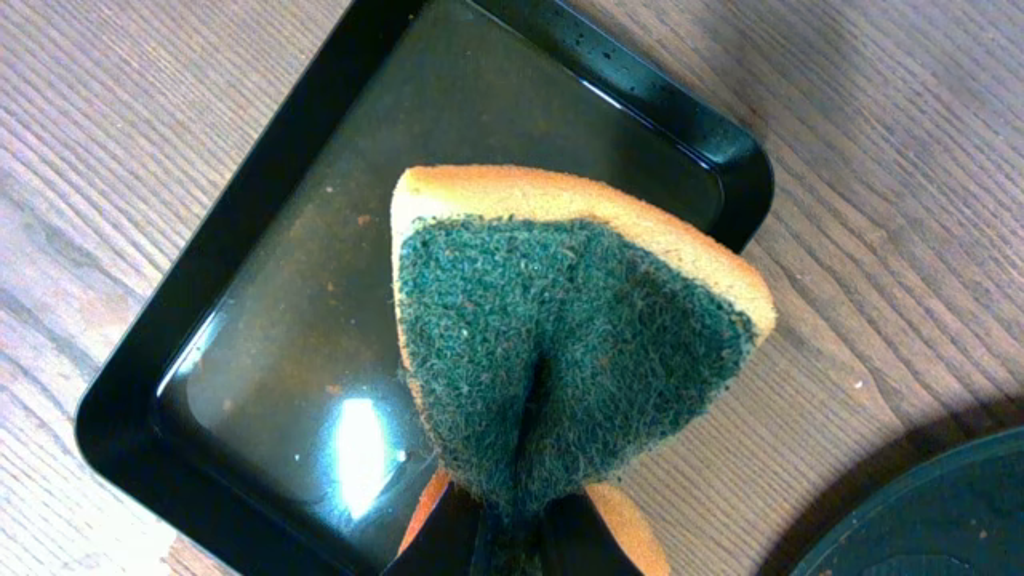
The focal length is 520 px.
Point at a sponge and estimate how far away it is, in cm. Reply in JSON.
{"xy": [584, 317], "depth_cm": 7.3}
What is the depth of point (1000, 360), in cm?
24.7
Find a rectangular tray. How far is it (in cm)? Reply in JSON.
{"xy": [247, 424], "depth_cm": 25.6}
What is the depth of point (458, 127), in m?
0.25
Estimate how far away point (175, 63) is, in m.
0.26
